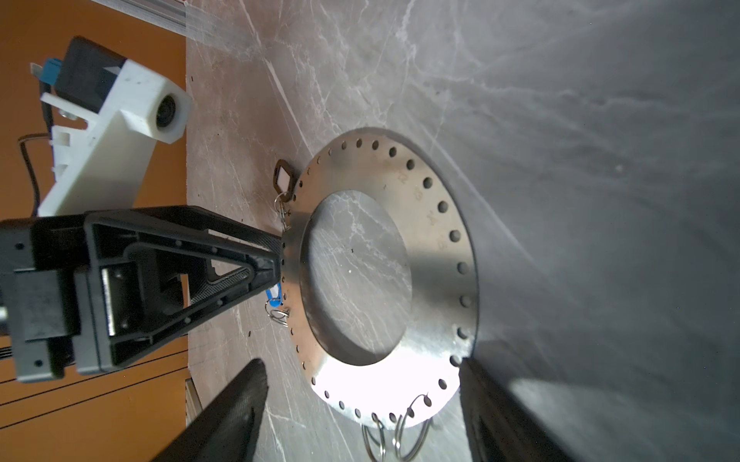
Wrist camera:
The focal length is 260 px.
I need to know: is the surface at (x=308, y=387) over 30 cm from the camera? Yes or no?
no
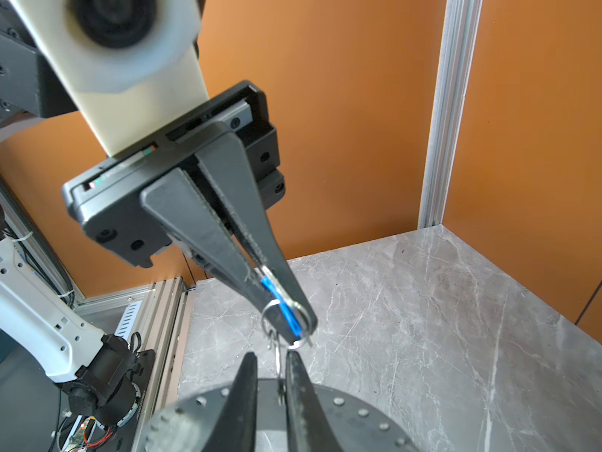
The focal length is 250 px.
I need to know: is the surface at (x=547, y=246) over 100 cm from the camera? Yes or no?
no
